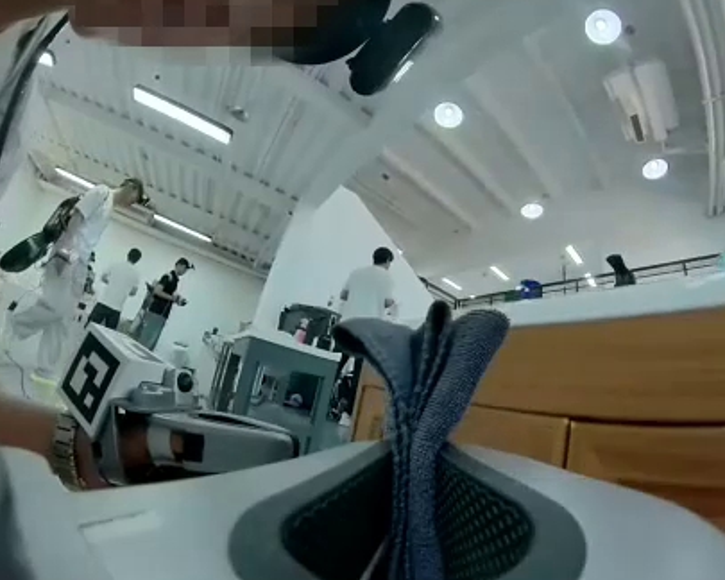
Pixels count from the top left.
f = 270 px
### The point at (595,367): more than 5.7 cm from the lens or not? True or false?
true

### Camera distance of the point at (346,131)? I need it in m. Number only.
2.558

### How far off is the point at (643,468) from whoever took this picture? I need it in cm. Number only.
8.7

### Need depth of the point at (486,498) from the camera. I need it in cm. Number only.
6.2

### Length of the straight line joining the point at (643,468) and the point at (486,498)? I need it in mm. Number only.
138

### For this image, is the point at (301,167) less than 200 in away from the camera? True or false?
true

